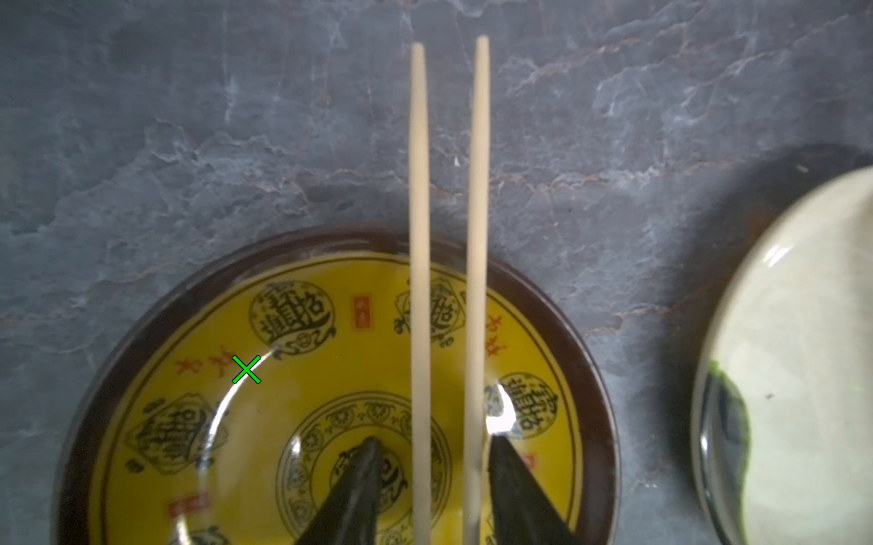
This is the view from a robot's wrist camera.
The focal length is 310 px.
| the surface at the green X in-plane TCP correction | Left 0.054 meters and up 0.026 meters |
